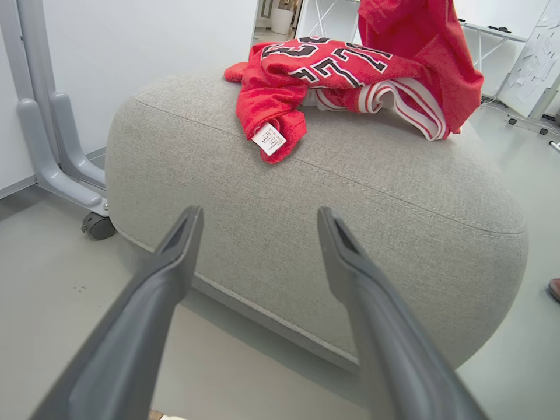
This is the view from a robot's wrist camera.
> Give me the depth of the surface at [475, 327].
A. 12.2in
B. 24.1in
A.
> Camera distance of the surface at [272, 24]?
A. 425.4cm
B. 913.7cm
A.
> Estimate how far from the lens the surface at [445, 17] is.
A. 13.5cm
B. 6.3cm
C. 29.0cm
C.
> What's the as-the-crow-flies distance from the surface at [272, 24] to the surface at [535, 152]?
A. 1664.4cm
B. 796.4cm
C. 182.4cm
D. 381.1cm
D.
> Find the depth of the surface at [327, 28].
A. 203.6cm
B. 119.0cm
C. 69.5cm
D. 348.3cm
D.
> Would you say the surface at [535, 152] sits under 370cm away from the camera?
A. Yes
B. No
A.
